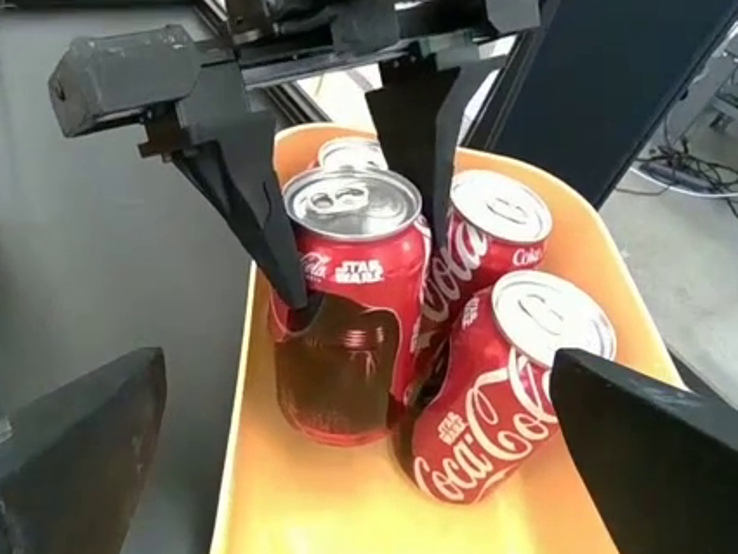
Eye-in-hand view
the spot at (650, 303) camera depth = 180.1 centimeters.
line length the spot at (153, 480) to the spot at (700, 202) = 255.5 centimeters.
measured depth of the spot at (700, 202) = 236.8 centimeters.
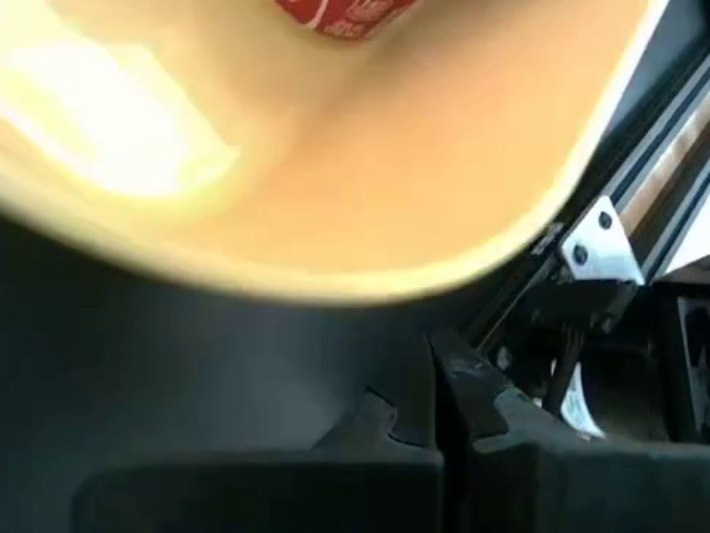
the spot at (24, 384) camera depth = 13.1 centimeters.
line length the spot at (351, 430) to the spot at (36, 391) = 11.2 centimeters.
measured depth of the spot at (22, 342) = 13.2 centimeters.
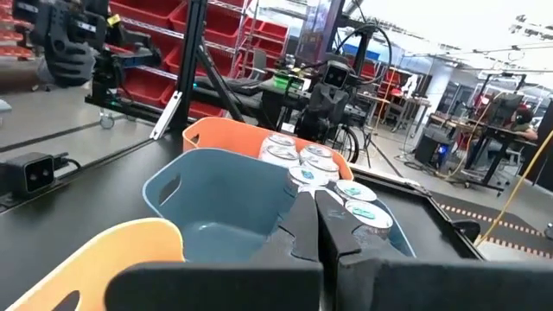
the spot at (120, 179) camera depth = 48.6 centimeters.
line length the spot at (120, 179) to the spot at (160, 16) = 273.7 centimeters.
measured depth of the spot at (219, 240) = 38.9 centimeters.
